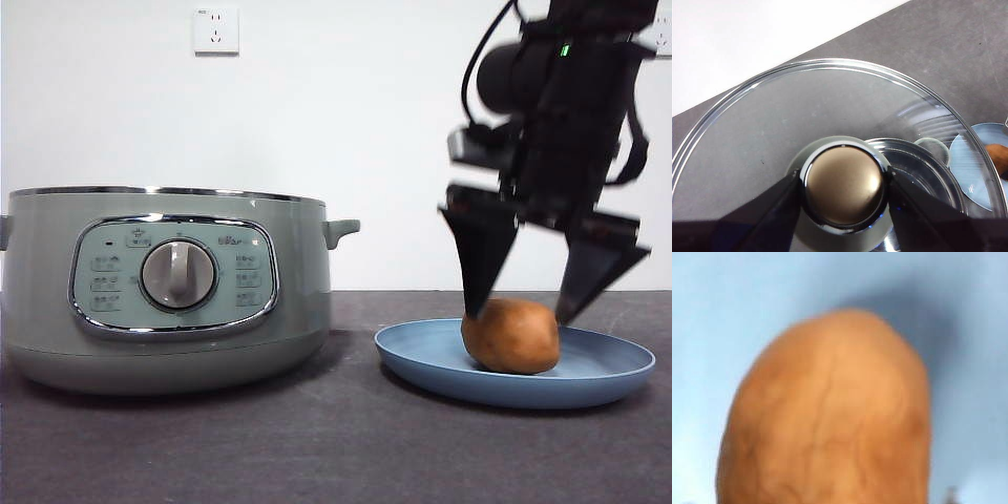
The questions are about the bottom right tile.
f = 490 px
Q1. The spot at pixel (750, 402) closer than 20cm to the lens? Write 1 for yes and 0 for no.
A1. 1

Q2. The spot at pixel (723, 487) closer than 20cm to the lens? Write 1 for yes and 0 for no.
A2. 1

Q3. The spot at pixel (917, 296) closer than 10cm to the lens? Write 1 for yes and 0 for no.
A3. 0

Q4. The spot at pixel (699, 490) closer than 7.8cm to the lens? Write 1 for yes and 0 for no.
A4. 0

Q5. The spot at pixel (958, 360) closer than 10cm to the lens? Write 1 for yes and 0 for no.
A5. 0

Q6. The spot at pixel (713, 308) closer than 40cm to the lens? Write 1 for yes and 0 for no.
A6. 1

